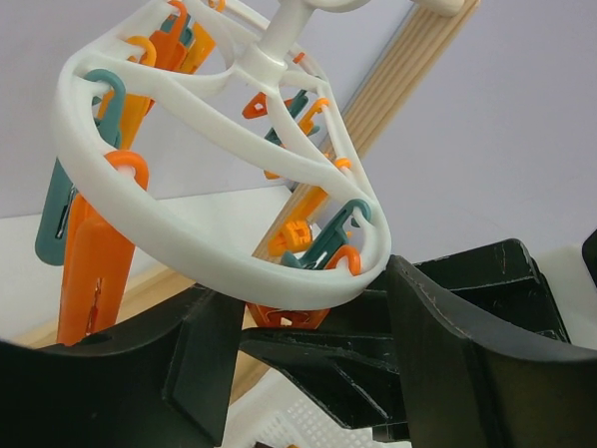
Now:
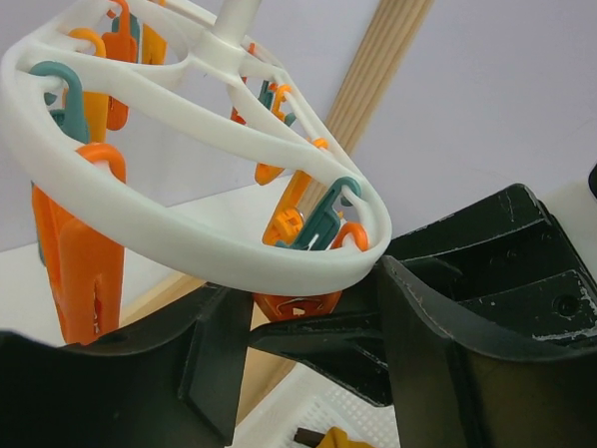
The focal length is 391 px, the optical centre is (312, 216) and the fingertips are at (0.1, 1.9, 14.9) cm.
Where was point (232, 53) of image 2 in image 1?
[274, 67]
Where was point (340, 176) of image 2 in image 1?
[354, 197]
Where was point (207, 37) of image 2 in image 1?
[253, 50]
